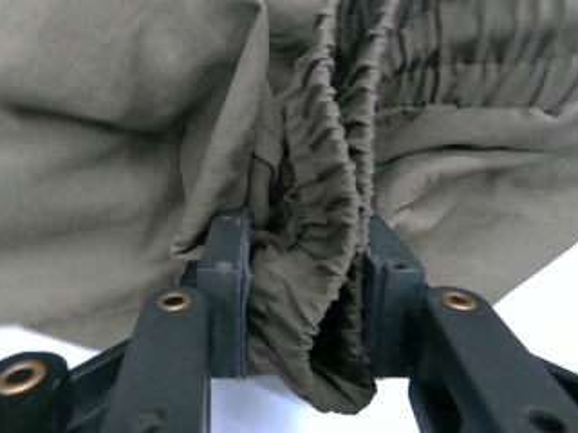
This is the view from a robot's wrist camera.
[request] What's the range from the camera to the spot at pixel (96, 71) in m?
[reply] It's 0.096 m away.
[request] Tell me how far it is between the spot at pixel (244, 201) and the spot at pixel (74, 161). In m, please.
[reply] I get 0.050 m.
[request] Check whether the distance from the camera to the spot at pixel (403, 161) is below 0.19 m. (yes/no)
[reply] Yes
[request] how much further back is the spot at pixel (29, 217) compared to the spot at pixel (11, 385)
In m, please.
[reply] It's 0.048 m deeper.
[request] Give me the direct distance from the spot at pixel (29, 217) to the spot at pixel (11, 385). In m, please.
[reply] I'd say 0.062 m.
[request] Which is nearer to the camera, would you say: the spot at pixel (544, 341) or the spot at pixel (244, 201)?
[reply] It looks like the spot at pixel (244, 201) is nearer.
